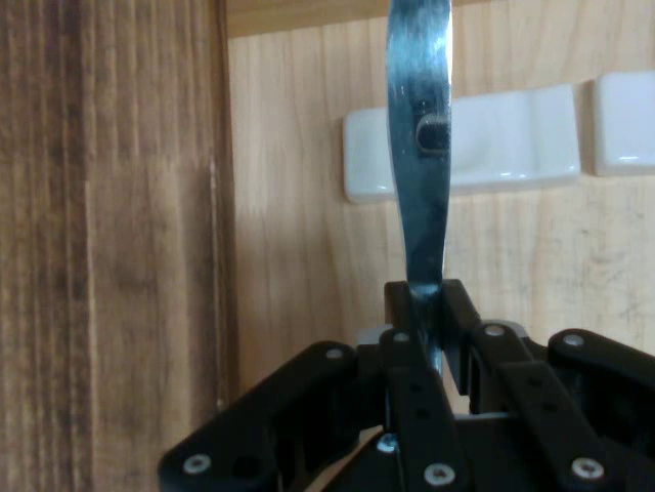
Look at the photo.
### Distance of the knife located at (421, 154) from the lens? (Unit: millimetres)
Approx. 172 millimetres

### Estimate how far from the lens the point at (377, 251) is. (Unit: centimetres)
Approx. 30.5 centimetres

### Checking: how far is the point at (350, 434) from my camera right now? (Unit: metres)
Approx. 0.145 metres

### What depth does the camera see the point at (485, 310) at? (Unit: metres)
Approx. 0.295 metres

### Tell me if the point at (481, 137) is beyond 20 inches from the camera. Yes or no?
No

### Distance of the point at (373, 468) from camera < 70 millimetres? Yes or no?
No

